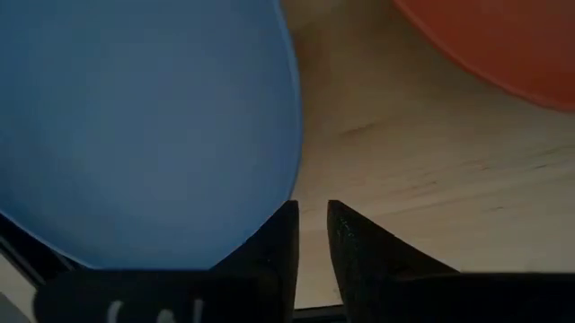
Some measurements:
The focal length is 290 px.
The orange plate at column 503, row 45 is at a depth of 10 cm.
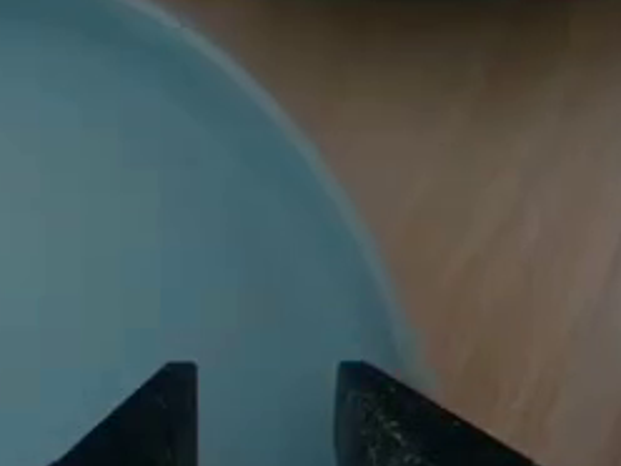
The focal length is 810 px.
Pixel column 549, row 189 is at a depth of 18 cm.
